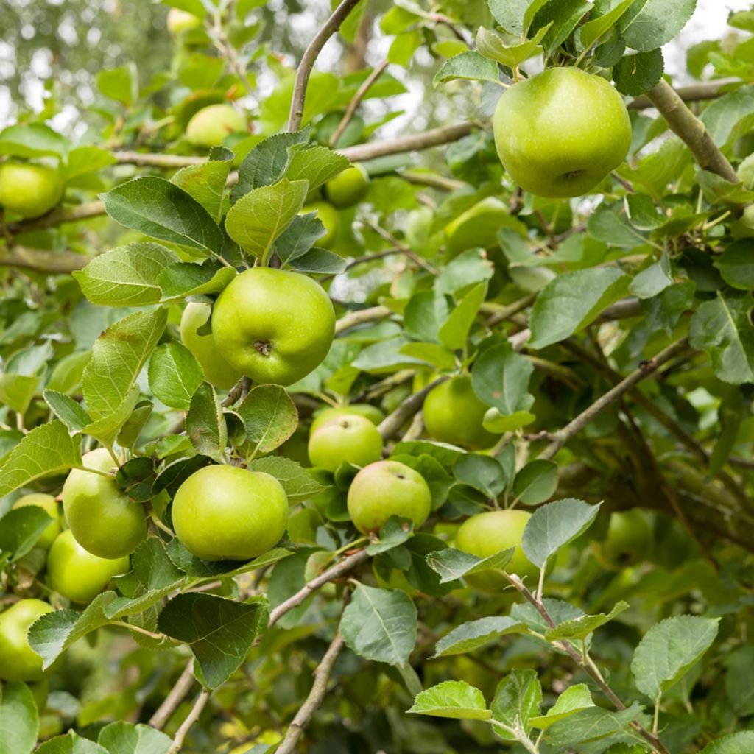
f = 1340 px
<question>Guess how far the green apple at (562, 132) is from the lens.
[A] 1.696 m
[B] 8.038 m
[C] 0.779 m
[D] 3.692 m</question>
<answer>C</answer>
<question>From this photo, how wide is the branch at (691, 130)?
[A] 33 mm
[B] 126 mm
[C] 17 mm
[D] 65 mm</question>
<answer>C</answer>
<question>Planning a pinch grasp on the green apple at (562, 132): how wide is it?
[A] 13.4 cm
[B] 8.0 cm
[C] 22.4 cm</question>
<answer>B</answer>
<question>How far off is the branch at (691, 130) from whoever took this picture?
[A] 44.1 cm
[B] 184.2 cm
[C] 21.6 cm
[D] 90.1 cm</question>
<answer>D</answer>
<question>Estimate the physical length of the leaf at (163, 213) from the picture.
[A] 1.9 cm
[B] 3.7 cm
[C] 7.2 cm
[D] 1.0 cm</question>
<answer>C</answer>
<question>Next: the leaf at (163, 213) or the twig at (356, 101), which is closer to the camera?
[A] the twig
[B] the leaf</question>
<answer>B</answer>
